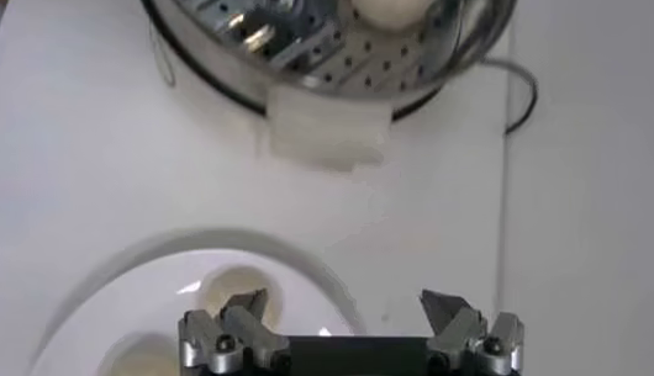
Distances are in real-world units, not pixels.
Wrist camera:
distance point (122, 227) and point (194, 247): Around 7 centimetres, point to point.
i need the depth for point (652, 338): Point (652, 338) sits about 51 centimetres away.
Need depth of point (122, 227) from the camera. That's 39 centimetres.
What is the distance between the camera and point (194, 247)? Its depth is about 40 centimetres.
